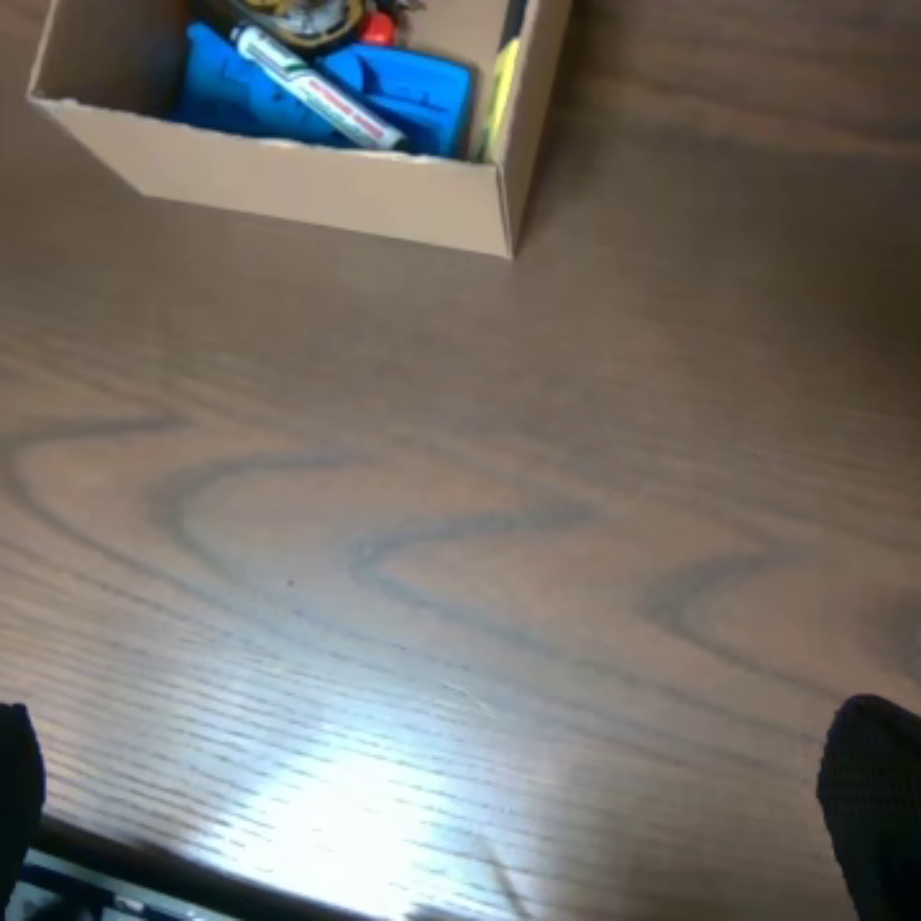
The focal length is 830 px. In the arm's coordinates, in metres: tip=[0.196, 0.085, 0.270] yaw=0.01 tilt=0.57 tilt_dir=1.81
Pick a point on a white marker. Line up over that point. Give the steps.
White marker: at (354, 124)
Spot straight below the gripper: (515, 614)
Offset right in the image ~ -0.066 m
Offset up in the image ~ 0.213 m
Image right, in the arm's axes = (cos(yaw), sin(yaw)) = (cos(0.01), sin(0.01)) = (1.000, 0.010)
Image up, in the arm's axes = (-sin(yaw), cos(yaw)) = (-0.010, 1.000)
Move = offset right * image right + offset up * image up = -0.066 * (1.000, 0.010) + 0.213 * (-0.010, 1.000) = (-0.068, 0.212) m
Target = tip + move = (0.196, 0.085) + (-0.068, 0.212) = (0.128, 0.297) m
Length of the move = sqrt((-0.068)**2 + 0.212**2) = 0.223 m
Lined up already (within 0.02 m)? 0.223 >= 0.02, so no
